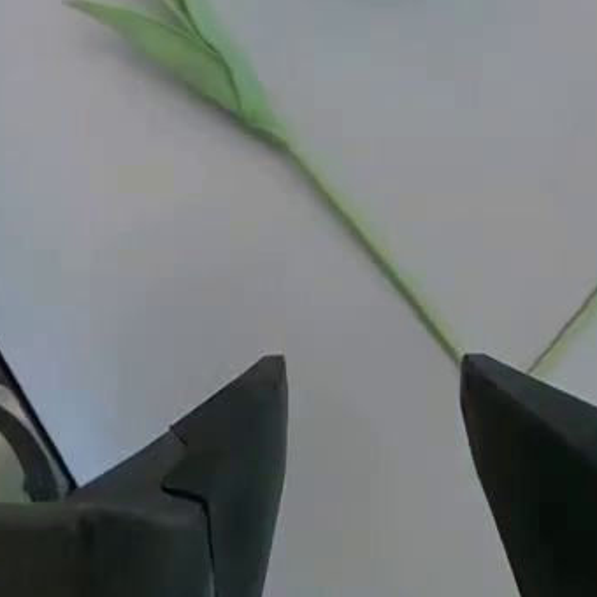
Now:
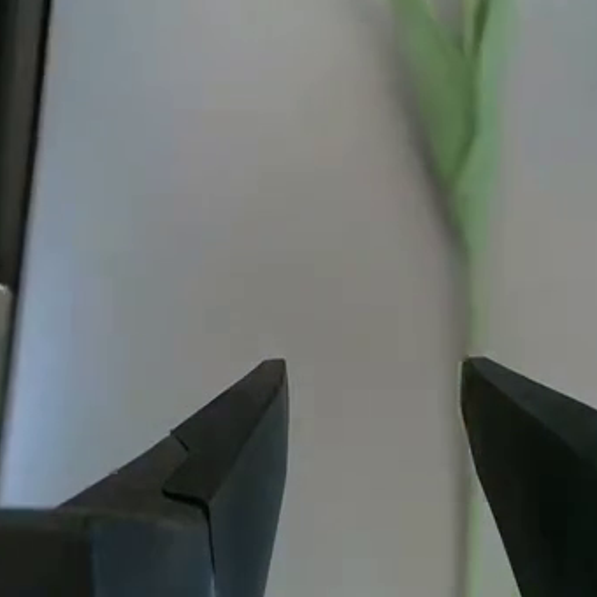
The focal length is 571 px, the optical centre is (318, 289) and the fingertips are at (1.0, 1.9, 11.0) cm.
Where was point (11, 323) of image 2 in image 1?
[25, 405]
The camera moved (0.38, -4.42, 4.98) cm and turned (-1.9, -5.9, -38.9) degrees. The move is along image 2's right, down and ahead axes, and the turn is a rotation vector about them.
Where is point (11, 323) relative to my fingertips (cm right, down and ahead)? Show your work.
Same point in image 1: (25, 405)
Lens distortion: small
With the camera's turn undone = (25, 405) rotated by (1.9, 5.9, 38.9) degrees = (91, 201)
Shift in y = 201 - 323 = -122 px
Pixels from centre = 201 - 289 = -88 px
Depth = (focal length * move down - pixels from centre * move ahead) / shift = (571 * (-4.42) - (-88) * 4.98) / (-122) = (-2523.82 - (-438.24)) / (-122) = -2085.58 / (-122) = 17.1 cm
Right of the camera = (x - centre x) * depth / focal length = (11 - 318) * 17.1 / 571 = -9.2 cm
Down from the camera = (y - centre y) * depth / focal length = (323 - 289) * 17.1 / 571 = 1.0 cm
From the fingertips = (right, down, depth) - fingertips = (-9.2, 1.0, 17.1) - (1.0, 1.9, 11.0) = (-10.2, -0.9, 6.1) cm
Would closing now pinch that exact spot? no
